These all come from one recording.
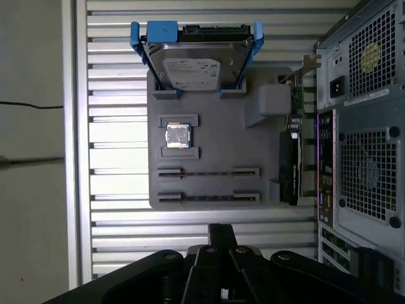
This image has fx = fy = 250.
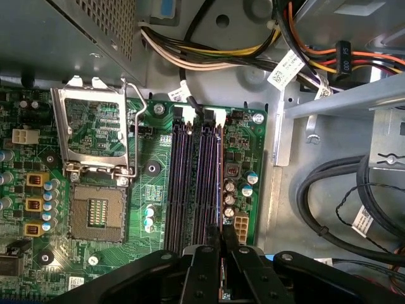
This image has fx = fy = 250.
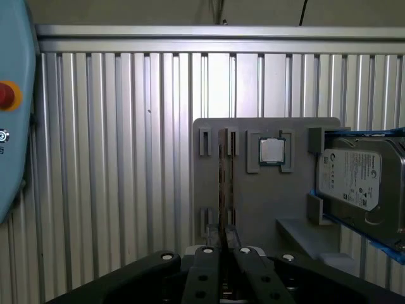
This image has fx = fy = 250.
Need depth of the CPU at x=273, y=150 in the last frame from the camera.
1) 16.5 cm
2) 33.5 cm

2

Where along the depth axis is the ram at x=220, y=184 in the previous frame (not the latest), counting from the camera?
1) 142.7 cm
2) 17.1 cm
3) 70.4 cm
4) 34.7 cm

2

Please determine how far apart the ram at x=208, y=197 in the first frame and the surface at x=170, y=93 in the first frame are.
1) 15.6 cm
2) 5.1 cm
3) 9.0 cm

1

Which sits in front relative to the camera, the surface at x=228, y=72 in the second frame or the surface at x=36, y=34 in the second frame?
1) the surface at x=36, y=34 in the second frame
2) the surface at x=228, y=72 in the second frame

1

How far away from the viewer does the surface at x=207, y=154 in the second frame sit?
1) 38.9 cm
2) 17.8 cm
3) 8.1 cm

2

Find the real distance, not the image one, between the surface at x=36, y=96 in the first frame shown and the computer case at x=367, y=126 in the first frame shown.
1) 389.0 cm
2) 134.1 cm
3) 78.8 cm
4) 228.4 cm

2

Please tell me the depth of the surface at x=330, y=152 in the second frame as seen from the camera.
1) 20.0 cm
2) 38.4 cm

1

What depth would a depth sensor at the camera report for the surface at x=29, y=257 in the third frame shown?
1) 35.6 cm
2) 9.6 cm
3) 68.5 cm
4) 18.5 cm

1

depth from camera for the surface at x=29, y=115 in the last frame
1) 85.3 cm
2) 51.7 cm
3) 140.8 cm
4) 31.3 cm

4

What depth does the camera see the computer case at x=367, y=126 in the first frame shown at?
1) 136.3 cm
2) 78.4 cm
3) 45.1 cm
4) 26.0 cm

4

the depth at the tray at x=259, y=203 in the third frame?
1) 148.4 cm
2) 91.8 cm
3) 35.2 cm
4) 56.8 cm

3

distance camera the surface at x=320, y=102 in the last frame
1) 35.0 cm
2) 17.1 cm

1

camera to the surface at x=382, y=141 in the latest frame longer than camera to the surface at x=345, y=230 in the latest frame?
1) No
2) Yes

1

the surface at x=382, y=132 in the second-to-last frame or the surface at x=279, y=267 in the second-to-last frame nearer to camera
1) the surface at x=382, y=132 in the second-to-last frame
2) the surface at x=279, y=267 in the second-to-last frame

2

